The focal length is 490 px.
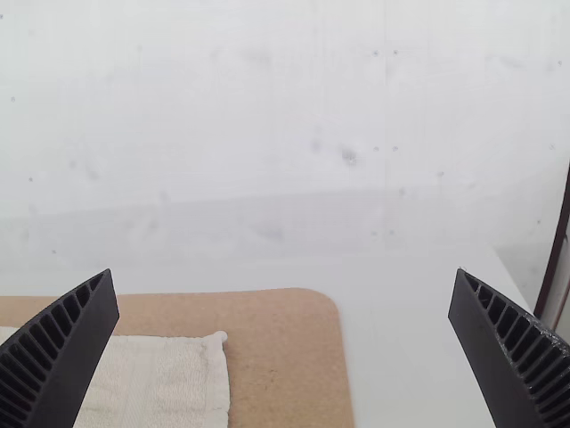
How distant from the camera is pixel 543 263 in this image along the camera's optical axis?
34.70 inches

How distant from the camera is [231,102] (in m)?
0.689

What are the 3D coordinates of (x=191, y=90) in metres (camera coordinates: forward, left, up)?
(0.675, 0.143, 0.194)

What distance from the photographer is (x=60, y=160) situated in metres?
0.714

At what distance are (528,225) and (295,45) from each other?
540 mm

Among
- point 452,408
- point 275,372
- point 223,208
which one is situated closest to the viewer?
point 452,408

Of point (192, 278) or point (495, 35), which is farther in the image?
point (495, 35)

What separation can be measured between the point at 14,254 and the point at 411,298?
748mm

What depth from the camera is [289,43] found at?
646mm

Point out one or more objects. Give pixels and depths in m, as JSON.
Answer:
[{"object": "towel", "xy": [168, 375], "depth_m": 0.365}]

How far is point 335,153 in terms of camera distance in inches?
29.11

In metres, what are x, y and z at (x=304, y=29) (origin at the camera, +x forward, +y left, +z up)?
(0.637, -0.018, 0.271)

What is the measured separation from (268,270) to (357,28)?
1.231 feet

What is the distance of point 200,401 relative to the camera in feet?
1.115

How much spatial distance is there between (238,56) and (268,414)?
19.54 inches

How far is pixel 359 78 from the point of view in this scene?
0.679 m

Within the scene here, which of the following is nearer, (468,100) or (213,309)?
(213,309)

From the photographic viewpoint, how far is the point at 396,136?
729mm
